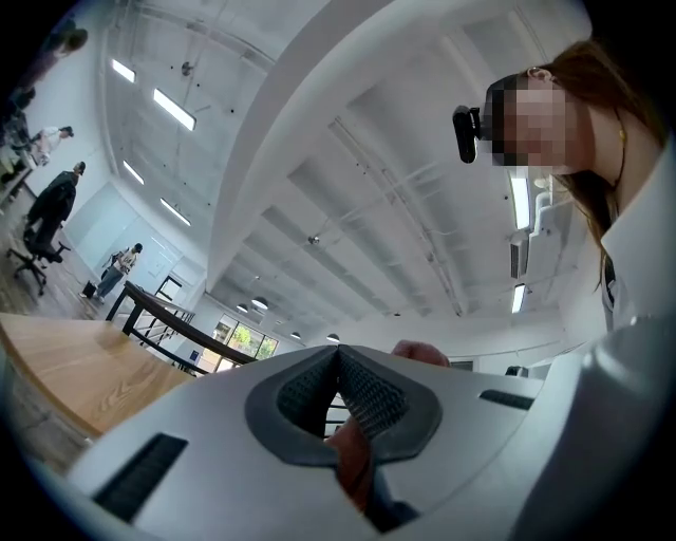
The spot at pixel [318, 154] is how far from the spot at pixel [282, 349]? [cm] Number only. 883.3
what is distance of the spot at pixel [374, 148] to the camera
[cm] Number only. 185.1
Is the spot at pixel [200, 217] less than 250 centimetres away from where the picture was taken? nope
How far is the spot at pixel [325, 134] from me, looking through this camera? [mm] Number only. 1956
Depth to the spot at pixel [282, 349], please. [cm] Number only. 791.8
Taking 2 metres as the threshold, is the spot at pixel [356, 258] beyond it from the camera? yep
